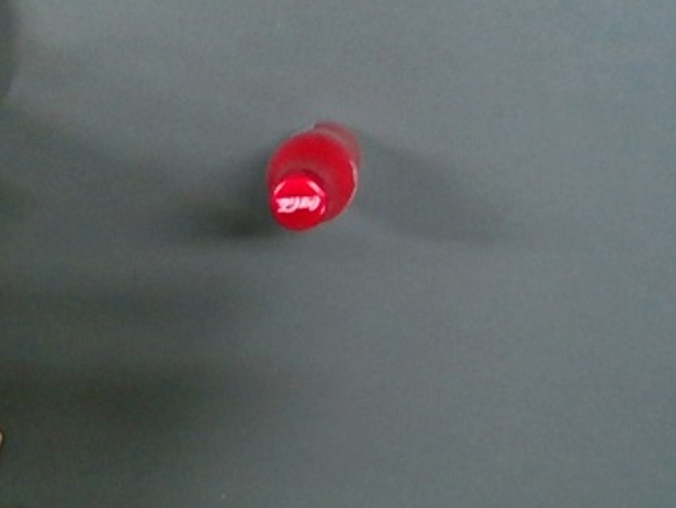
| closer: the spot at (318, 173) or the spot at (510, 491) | the spot at (318, 173) |
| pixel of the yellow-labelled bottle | yellow-labelled bottle not visible |
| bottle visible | Y |
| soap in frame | N |
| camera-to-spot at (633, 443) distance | 59.4 centimeters |
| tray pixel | not in frame |
